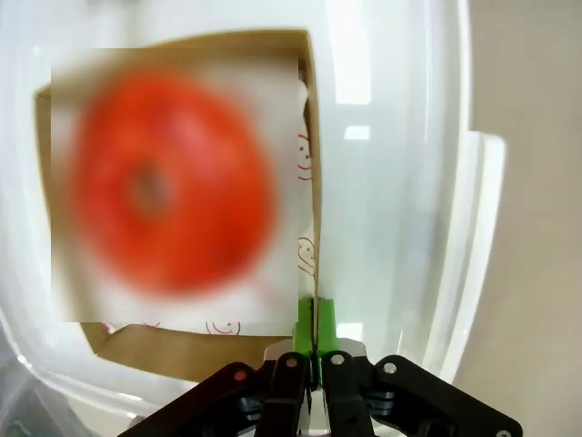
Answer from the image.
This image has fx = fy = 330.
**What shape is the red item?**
It is round, like a ring with a small dark middle.

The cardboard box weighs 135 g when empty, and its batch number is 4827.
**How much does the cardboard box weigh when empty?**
135 g

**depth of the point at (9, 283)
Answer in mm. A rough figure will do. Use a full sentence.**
In camera coordinates, the point at (9, 283) has a depth of 179 millimeters.

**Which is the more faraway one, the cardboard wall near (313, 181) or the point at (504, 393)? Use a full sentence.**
Looking at the cardboard wall near (313, 181) and the point at (504, 393), the one further back is the point at (504, 393).

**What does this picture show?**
A gripper with green tips is at the edge of a cardboard box that sits in a white plastic container, with a blurred red ring-shaped item over the box.

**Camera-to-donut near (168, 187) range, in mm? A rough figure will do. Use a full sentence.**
The depth of the donut near (168, 187) is 114 millimeters.

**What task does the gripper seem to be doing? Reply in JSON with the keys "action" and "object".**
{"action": "gripping the edge, perhaps to move it", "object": "cardboard box"}

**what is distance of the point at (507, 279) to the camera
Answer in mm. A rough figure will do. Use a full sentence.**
From the viewpoint of this photo, the point at (507, 279) is 146 millimeters away.

